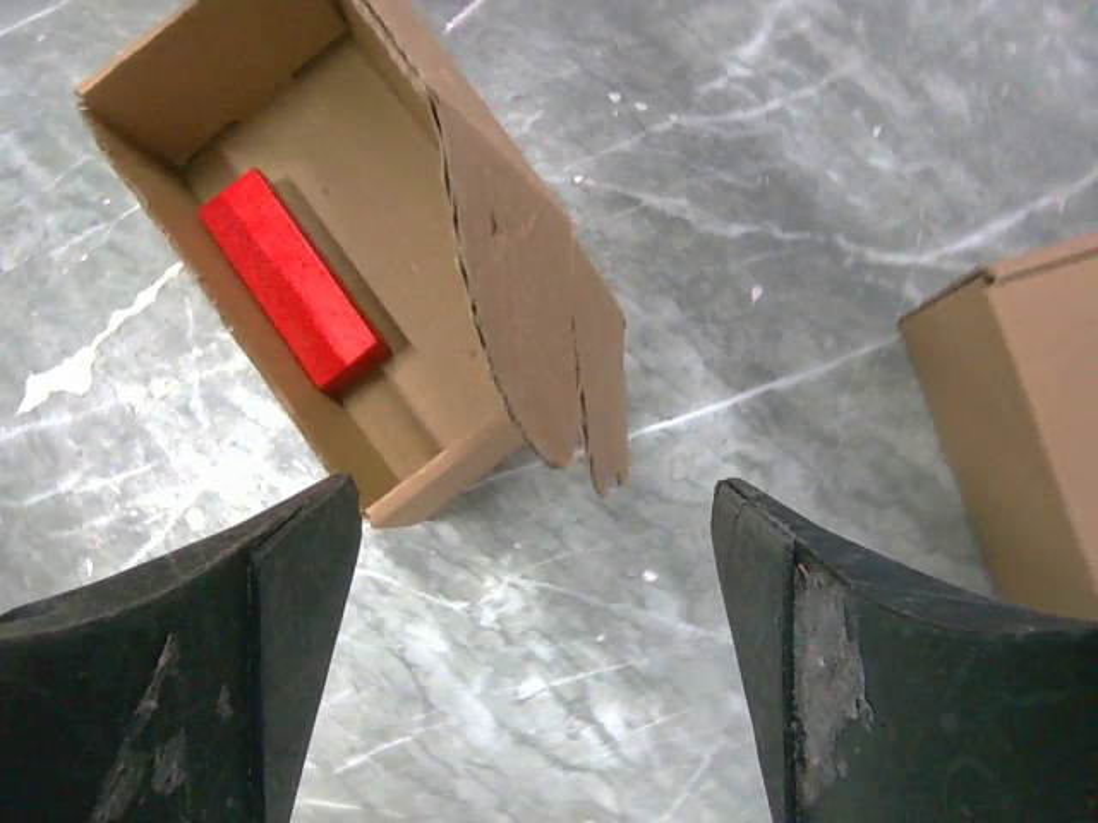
the red block seen at (337,347) est. width (mm): 28
the red block seen at (337,347) overall length (mm): 88
greater camera distance (the box seen at (1004,343), the red block seen at (337,347)): red block
